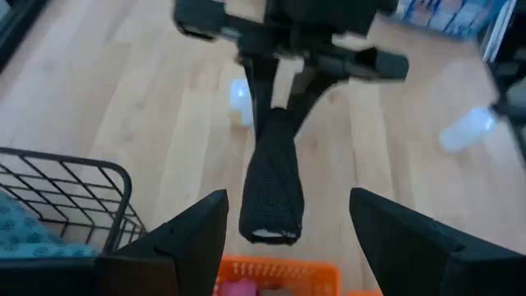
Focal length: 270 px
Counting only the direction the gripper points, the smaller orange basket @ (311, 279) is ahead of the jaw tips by 97 millimetres.
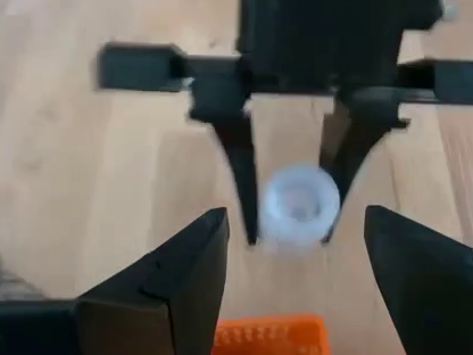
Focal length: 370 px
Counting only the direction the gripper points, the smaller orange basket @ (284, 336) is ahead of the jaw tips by 61 millimetres.
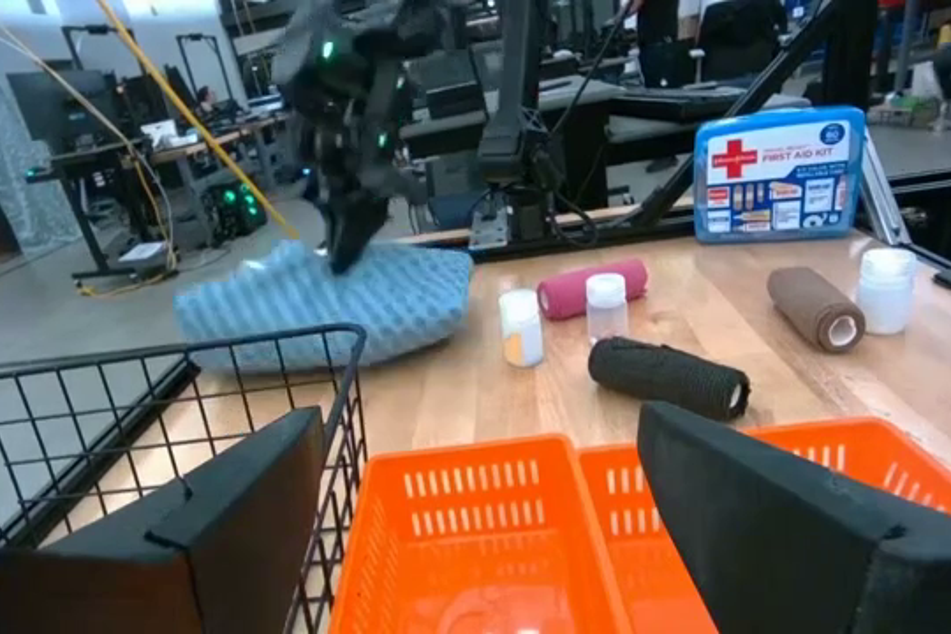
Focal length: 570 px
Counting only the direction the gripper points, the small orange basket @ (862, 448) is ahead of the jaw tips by 140 millimetres.
